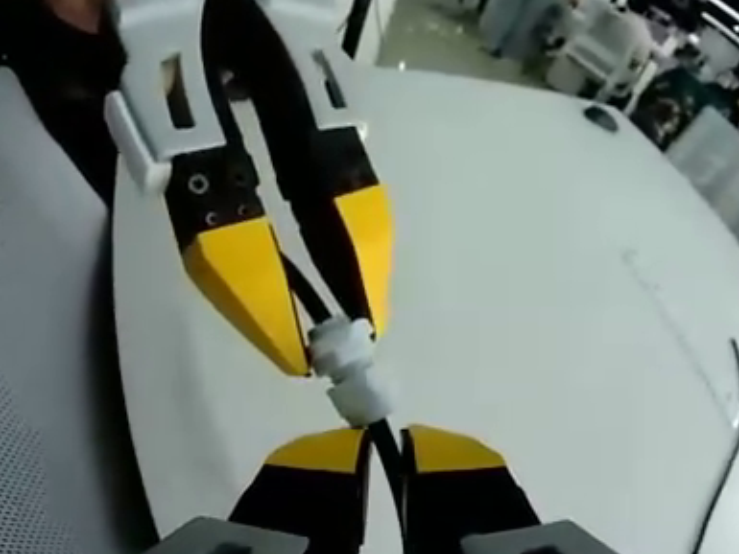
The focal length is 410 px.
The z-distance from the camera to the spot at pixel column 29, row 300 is 19 cm.
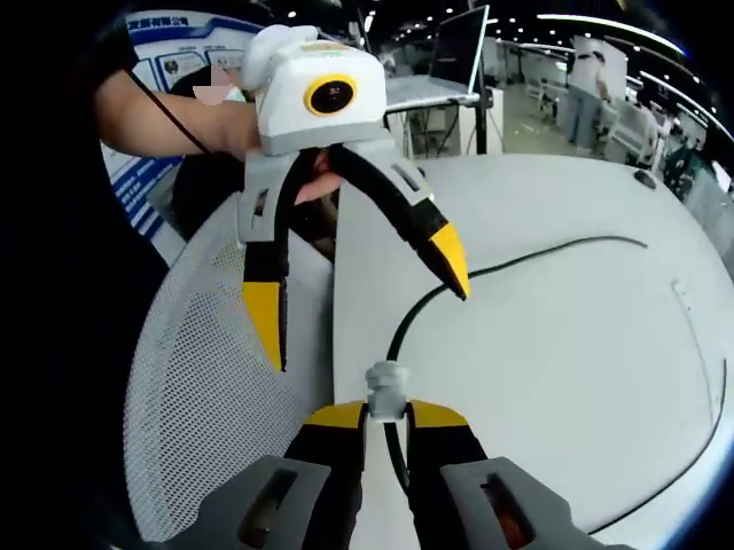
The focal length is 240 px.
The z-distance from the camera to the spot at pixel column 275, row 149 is 12 cm.
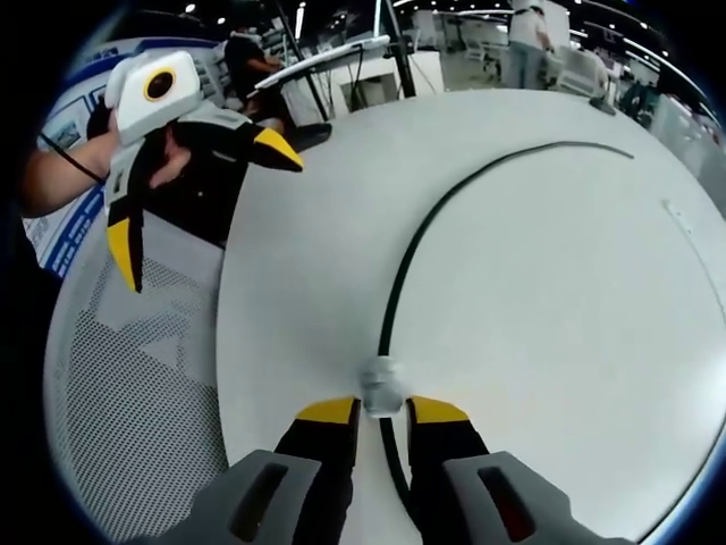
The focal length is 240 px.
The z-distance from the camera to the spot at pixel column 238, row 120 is 14 cm.
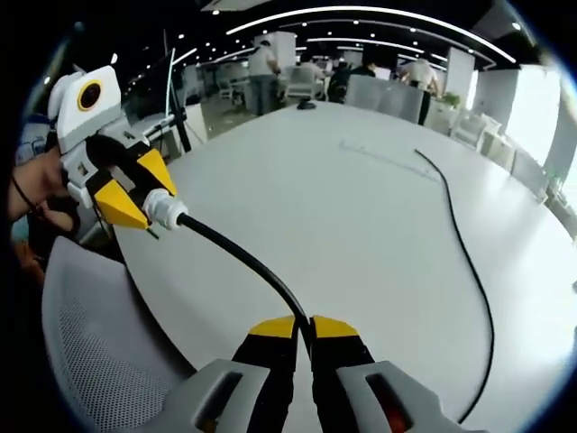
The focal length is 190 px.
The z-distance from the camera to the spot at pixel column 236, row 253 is 11 cm.
